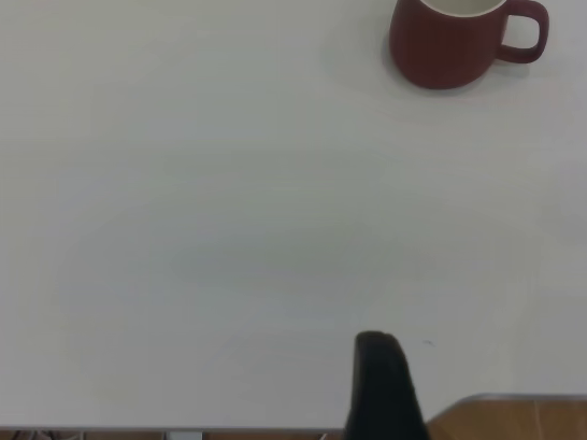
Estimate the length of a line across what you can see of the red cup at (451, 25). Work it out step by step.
Actual size ≈ 13.5 cm
Edges: (391, 25), (547, 25)
Size in the image = 547 - 391 = 156 px
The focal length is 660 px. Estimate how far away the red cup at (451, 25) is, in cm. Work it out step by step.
Distance from the camera = focal length × actual size / size in the image = 660 × 13.5 / 156 = 57.1 cm
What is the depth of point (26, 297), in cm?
51.2
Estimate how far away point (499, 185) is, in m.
0.535
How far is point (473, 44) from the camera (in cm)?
52.9
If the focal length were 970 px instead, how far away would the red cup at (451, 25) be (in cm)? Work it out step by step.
Distance from the camera = focal length × actual size / size in the image = 970 × 13.5 / 156 = 83.9 cm
